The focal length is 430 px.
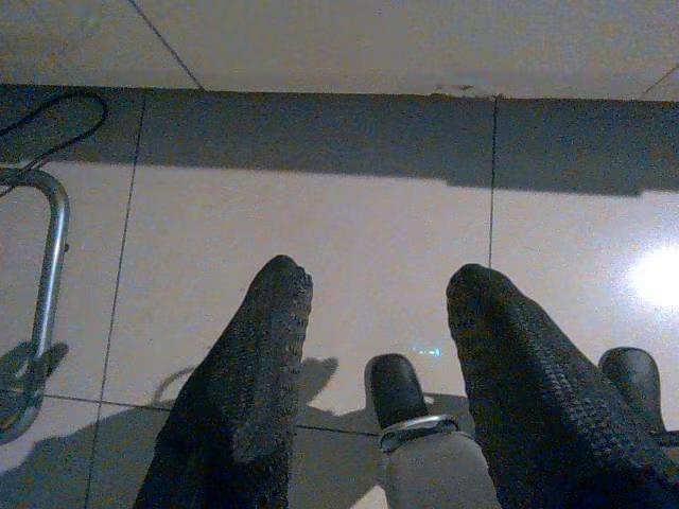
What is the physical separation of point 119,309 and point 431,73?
1.882ft

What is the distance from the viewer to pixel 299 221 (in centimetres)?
66.8

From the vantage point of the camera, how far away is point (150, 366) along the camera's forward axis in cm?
66.8

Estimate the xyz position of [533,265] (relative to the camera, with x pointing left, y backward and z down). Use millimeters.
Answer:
(-276, -624, 15)

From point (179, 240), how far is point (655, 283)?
2.295 feet

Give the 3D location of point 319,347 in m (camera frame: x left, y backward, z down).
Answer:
(0.031, -0.640, 0.135)

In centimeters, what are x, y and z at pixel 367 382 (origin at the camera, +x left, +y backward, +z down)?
(-3.8, -62.5, 18.2)

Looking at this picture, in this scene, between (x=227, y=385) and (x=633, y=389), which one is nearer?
(x=227, y=385)

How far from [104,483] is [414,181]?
65.3cm

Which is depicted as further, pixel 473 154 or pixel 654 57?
pixel 473 154

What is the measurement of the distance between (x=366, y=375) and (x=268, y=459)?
583 mm

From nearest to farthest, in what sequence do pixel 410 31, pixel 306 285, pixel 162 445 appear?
pixel 162 445, pixel 306 285, pixel 410 31

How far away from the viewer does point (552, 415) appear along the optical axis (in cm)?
6.1

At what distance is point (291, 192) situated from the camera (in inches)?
26.56

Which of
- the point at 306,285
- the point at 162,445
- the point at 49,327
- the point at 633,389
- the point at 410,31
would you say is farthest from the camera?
the point at 49,327

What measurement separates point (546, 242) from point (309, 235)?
1.139ft

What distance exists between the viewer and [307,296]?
3.89 inches

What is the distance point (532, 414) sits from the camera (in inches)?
2.54

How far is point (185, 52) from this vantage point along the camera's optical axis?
54.7cm

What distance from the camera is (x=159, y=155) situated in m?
0.705

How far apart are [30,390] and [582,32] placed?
0.875 meters

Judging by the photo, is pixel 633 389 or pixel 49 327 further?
pixel 49 327

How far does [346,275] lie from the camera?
0.649m
